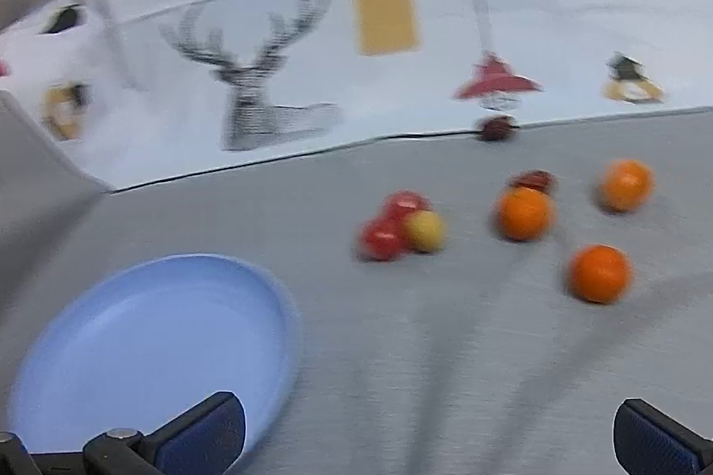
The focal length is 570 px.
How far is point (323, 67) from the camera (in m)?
0.553
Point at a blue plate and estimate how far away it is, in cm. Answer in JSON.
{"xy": [171, 333], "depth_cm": 34.4}
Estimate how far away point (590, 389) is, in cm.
28.1
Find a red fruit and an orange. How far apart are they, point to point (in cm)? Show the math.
Red fruit: pixel (404, 202), depth ≈ 40.3 cm
Orange: pixel (597, 274), depth ≈ 32.4 cm
Gap in the image plane ≈ 12.8 cm
Depth gap = 40.3 - 32.4 = 7.9 cm
Straight-line distance = √(gap in the image plane² + depth gap²) = √(12.8² + 7.9²) = 15.0 cm
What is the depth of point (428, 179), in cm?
45.2
